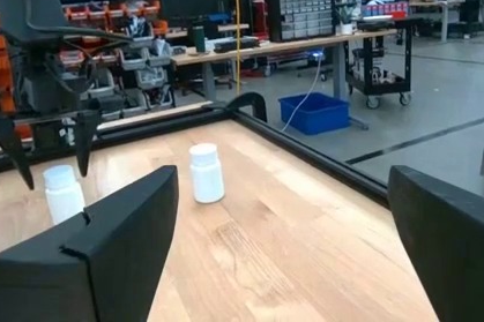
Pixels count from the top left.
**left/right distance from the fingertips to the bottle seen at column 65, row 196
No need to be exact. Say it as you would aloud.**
Left by twenty-three centimetres.

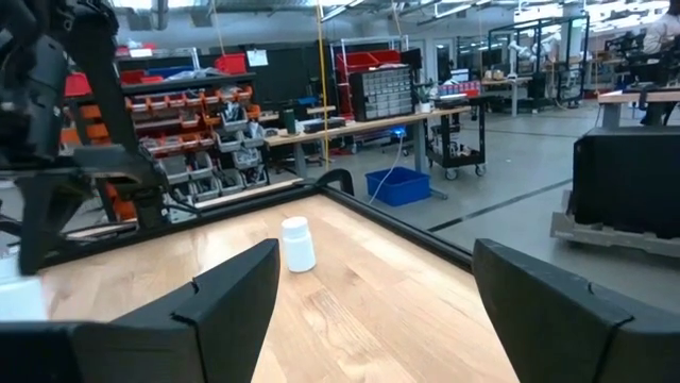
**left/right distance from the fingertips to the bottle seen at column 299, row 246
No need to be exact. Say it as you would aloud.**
Left by seven centimetres.

